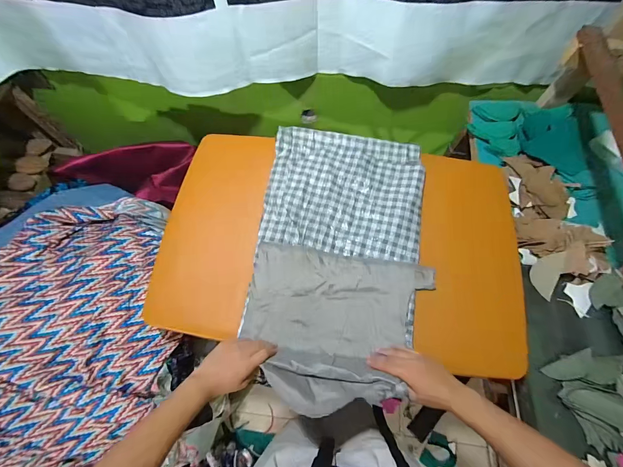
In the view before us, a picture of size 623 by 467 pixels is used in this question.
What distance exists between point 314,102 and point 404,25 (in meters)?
0.371

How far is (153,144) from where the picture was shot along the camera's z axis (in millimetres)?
1150

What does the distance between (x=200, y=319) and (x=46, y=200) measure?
0.619m

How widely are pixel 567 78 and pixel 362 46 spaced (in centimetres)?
54.5

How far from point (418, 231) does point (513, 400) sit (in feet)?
1.346

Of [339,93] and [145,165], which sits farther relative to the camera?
[145,165]

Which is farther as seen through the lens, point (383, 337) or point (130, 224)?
point (130, 224)

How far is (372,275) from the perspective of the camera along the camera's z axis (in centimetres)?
61.6

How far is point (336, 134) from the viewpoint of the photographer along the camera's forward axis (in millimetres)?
737

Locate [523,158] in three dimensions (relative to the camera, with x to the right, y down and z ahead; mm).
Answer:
(570, -202, 820)

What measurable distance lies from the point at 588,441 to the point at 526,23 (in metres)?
0.940

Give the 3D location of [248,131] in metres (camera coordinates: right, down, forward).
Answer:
(-0.254, -0.409, 1.197)

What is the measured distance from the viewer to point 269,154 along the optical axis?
0.830 meters

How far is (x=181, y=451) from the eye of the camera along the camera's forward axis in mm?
690

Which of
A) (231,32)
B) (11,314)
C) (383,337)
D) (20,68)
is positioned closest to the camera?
(383,337)

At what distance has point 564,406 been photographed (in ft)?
2.011

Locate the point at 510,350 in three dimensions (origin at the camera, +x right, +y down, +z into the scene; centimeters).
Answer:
(40.0, 23.5, 61.6)

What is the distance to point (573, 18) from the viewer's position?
718 millimetres

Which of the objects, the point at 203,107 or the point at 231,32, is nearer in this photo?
the point at 231,32

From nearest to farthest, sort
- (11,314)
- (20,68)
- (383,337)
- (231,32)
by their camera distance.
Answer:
(383,337)
(11,314)
(231,32)
(20,68)

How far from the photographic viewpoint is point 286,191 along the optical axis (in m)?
0.688

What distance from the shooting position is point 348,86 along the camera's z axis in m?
1.003

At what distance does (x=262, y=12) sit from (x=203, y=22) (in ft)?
0.510
